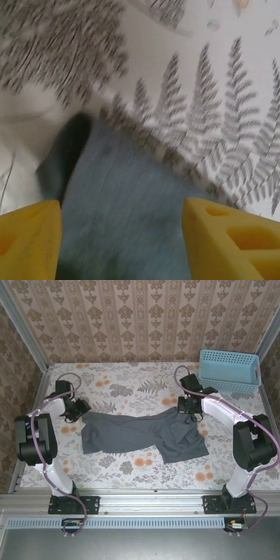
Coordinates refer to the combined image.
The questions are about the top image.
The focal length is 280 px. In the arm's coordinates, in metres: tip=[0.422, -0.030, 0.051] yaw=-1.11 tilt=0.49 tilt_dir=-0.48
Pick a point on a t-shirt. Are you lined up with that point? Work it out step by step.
T-shirt: pixel (122, 202)
Going straight down, the gripper lands at: (94, 178)
Error right in the picture ≈ 0.012 m
Error up in the picture ≈ -0.014 m
Picture right, in the arm's axes = (cos(yaw), sin(yaw)) = (cos(-1.11), sin(-1.11)) = (0.445, -0.896)
Picture up, in the arm's axes = (-sin(yaw), cos(yaw)) = (0.896, 0.445)
Move = error right × picture right + error up × picture up = 0.012 × (0.445, -0.896) + (-0.014) × (0.896, 0.445) = (-0.007, -0.017) m
Goal = tip + move = (0.422, -0.030) + (-0.007, -0.017) = (0.415, -0.047) m
Distance to move = √((-0.007)² + (-0.017)²) = 0.018 m
Lined up (within 0.02 m)? 0.018 < 0.02, so yes
